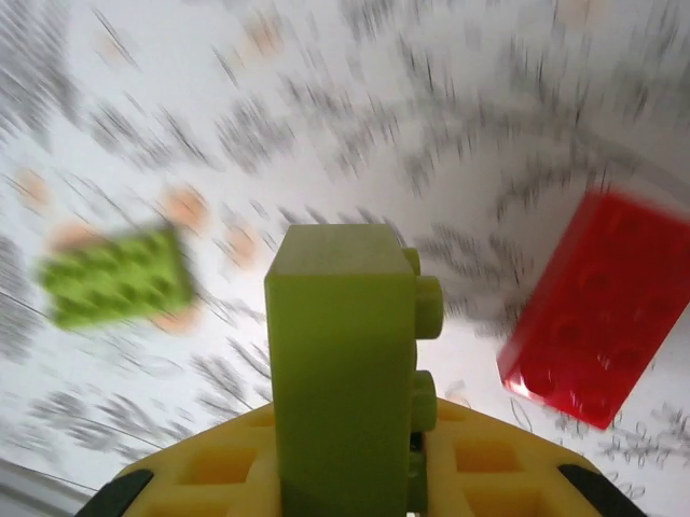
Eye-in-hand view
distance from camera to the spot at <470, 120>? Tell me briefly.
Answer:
13.2 centimeters from the camera.
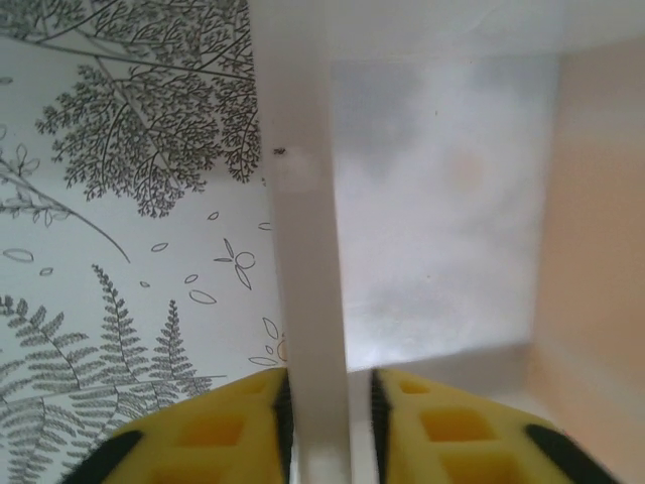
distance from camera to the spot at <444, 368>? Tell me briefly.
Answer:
17.2 centimeters from the camera.
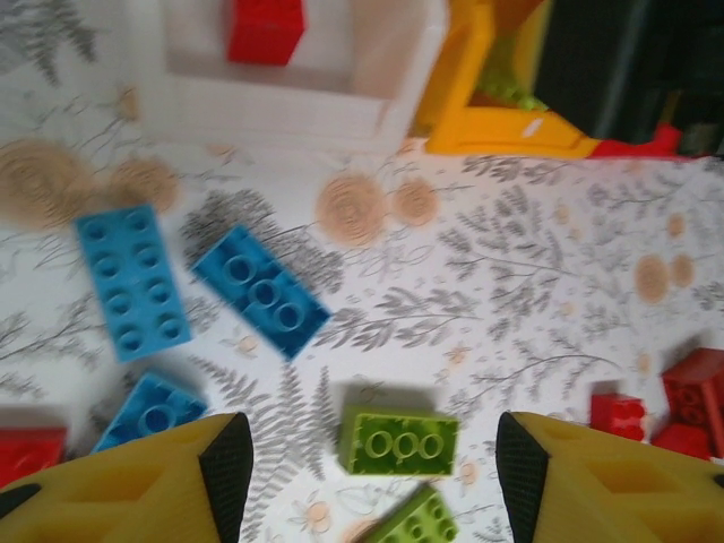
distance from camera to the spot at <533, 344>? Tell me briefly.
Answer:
30.0 centimeters from the camera.
